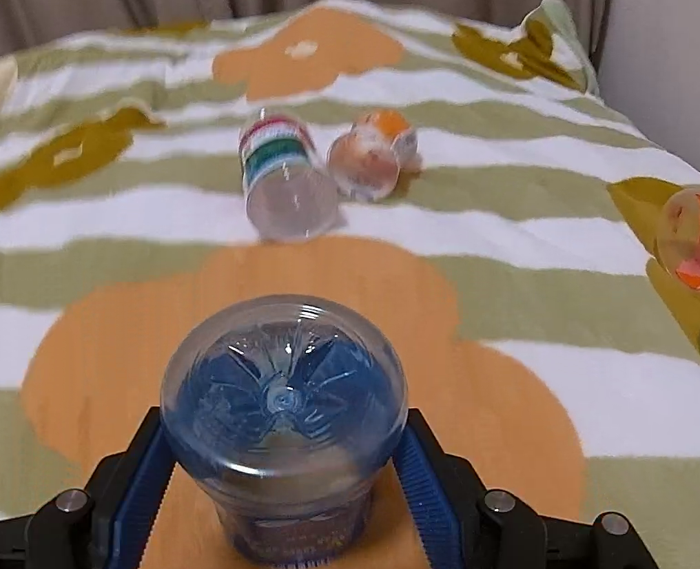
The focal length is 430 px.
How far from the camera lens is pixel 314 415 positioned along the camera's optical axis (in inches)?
4.12

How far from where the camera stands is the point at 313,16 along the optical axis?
1.907 feet

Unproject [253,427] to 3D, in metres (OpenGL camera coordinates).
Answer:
(-0.024, -0.036, -0.101)

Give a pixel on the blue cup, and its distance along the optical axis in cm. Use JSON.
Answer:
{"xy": [284, 410], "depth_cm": 10.5}

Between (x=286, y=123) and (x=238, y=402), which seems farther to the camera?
(x=286, y=123)

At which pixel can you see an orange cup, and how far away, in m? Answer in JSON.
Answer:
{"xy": [367, 153], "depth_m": 0.313}

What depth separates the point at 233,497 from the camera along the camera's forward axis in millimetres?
97

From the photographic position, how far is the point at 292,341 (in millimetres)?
120

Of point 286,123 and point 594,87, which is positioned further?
point 594,87

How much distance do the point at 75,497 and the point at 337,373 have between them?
7.3 centimetres

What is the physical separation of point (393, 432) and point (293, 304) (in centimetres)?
4.9

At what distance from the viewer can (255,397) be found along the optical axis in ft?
0.35

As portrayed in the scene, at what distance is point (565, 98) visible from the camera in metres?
0.51

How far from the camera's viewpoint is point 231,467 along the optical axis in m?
0.09

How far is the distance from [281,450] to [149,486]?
34mm

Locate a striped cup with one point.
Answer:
(284, 174)

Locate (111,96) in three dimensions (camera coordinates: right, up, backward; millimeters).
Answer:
(-354, 298, -534)

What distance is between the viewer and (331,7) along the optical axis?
59.4 cm

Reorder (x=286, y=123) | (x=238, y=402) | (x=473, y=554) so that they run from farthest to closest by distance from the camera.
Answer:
(x=286, y=123), (x=238, y=402), (x=473, y=554)
